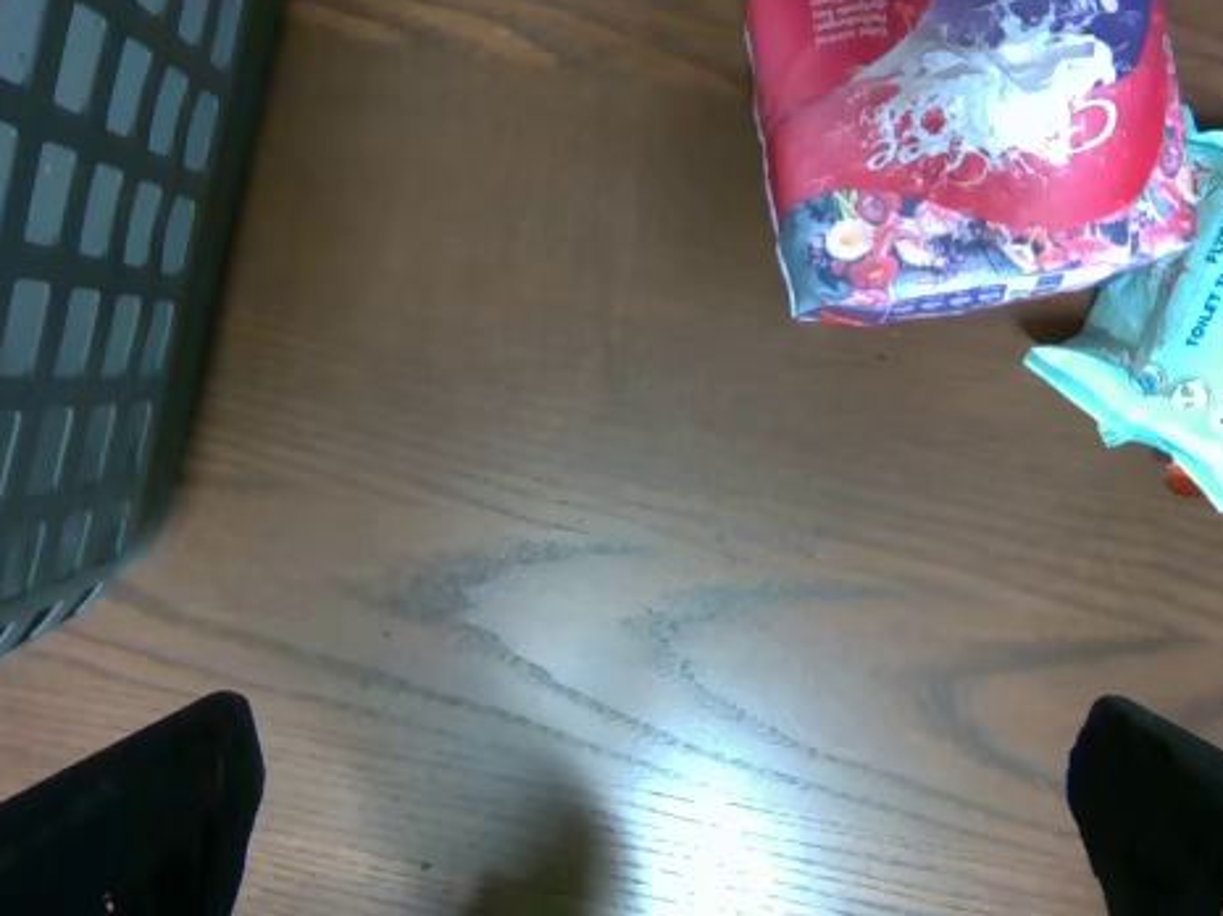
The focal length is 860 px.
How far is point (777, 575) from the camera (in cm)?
34.0
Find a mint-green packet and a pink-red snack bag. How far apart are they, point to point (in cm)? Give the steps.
Mint-green packet: pixel (1169, 367), depth ≈ 28.3 cm
Pink-red snack bag: pixel (971, 114), depth ≈ 26.5 cm
Gap across the image ≈ 10.6 cm
Depth gap = 28.3 - 26.5 = 1.8 cm
Total distance = √(gap across the image² + depth gap²) = √(10.6² + 1.8²) = 10.8 cm
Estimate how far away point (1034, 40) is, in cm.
26.2
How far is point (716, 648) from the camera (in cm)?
34.3
